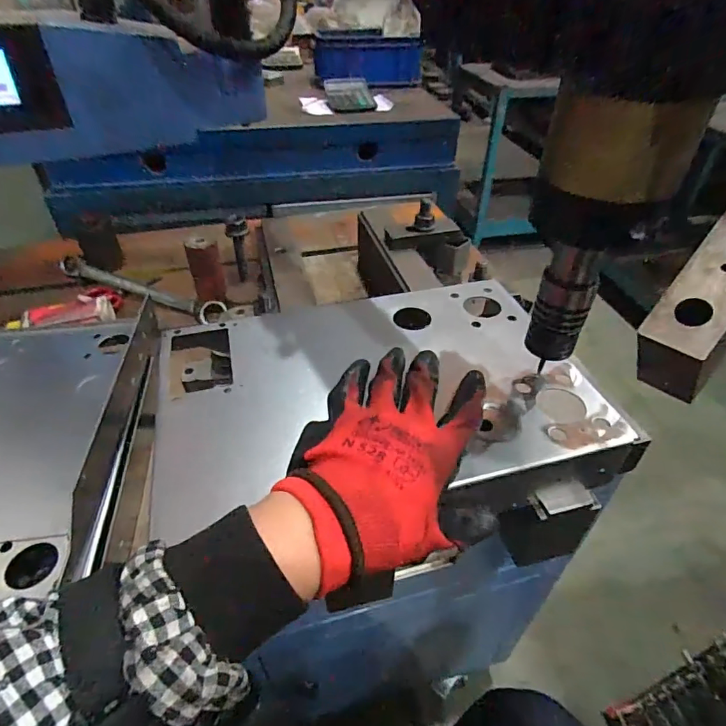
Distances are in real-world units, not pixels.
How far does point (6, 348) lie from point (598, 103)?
1.842ft

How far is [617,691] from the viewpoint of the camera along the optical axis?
3.269 feet

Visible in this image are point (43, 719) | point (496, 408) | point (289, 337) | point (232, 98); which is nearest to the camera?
point (43, 719)

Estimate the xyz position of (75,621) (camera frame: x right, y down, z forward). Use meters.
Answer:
(-0.116, 0.104, 0.188)

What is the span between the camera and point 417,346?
0.37m

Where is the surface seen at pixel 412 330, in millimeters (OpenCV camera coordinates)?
(41, -27, 388)

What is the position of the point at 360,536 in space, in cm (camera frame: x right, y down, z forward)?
(-0.1, 8.0, 21.7)

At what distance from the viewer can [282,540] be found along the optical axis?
0.684 feet

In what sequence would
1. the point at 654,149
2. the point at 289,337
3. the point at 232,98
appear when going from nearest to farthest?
the point at 654,149
the point at 289,337
the point at 232,98

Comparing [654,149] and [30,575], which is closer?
[654,149]

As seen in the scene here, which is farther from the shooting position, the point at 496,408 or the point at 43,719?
the point at 496,408

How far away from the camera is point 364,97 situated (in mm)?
1204

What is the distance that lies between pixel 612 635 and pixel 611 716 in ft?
0.70

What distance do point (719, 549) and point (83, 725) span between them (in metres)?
1.49

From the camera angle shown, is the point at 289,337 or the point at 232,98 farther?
the point at 232,98

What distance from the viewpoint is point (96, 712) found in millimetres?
173

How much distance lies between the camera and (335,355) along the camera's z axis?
36.4 centimetres

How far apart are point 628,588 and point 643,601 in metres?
0.04

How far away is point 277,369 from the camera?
35.1 cm

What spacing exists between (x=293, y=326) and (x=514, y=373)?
0.597 feet

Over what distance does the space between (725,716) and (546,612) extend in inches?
18.55

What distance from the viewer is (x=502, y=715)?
466mm

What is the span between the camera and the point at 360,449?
0.26 m
